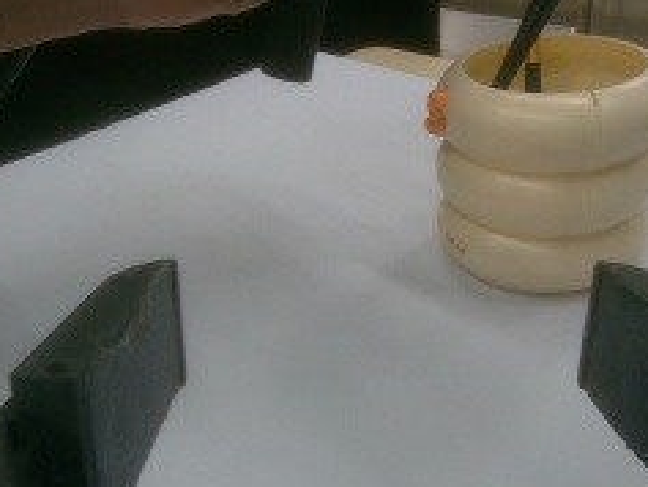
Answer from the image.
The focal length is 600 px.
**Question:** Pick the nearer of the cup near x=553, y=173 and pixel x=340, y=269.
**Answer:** Looks like the cup near x=553, y=173.

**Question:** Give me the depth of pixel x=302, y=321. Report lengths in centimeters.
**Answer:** Approximately 28.9 cm.

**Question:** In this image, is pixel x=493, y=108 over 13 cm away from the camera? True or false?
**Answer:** true

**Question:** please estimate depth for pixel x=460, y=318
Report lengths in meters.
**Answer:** About 0.277 m from the camera.

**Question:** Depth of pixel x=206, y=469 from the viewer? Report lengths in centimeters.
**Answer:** Estimated at 22.6 cm.

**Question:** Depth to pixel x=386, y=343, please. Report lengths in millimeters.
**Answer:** Approximately 270 mm.

